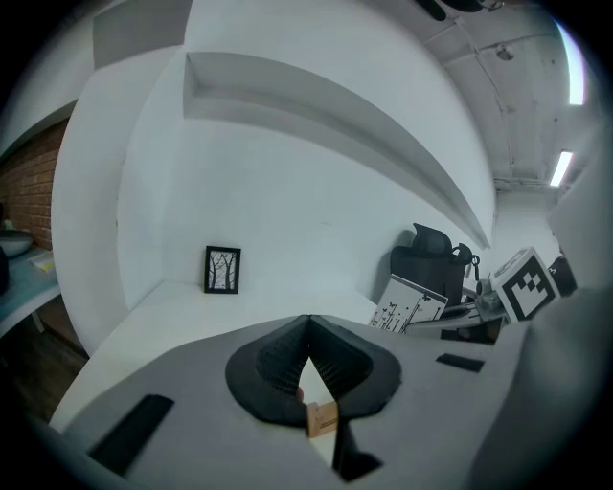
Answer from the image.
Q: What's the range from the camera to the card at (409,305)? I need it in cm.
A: 17.5 cm
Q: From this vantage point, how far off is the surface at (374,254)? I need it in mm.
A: 672 mm
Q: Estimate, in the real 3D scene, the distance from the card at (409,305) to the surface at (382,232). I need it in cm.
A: 56.1 cm
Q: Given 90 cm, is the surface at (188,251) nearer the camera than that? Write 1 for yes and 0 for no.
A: 1
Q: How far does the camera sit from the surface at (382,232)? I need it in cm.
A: 66.7 cm
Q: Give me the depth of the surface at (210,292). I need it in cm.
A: 40.3 cm
